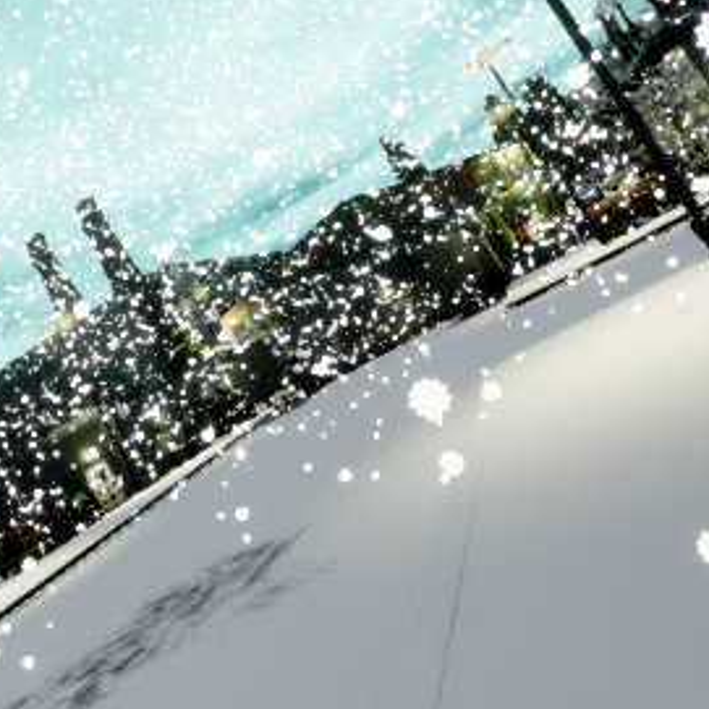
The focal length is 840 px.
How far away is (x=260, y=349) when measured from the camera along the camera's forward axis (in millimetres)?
46452

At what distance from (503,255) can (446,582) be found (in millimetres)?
51923

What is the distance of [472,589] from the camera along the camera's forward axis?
7.68 meters

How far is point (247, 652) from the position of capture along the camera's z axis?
994 centimetres

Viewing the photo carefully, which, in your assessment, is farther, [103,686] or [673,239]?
[673,239]

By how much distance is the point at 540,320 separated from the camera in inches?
1072

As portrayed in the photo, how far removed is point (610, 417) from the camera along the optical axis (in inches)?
432

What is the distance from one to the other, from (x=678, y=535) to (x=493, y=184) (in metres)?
53.0

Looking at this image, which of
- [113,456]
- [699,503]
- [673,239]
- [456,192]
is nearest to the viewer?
[699,503]

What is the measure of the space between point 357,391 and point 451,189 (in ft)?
84.3

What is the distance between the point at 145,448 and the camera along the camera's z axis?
44780 millimetres

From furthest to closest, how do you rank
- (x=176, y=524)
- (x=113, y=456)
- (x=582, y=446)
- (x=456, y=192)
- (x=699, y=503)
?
(x=456, y=192) > (x=113, y=456) > (x=176, y=524) > (x=582, y=446) > (x=699, y=503)

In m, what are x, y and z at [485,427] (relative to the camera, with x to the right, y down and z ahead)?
(1.85, 1.07, 13.92)

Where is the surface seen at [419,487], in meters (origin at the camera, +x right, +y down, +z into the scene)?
(0.85, 1.99, 13.67)

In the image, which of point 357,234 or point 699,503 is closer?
point 699,503

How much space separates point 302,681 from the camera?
8307 millimetres

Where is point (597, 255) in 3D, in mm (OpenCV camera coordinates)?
(9295, -4200, 36435)

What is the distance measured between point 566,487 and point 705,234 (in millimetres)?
6351

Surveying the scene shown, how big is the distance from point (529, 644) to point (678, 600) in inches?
38.4

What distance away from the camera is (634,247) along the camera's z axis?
33921 millimetres

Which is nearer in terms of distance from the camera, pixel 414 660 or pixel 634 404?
pixel 414 660

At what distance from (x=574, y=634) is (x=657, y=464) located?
2.89 metres

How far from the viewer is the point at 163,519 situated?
27.7m
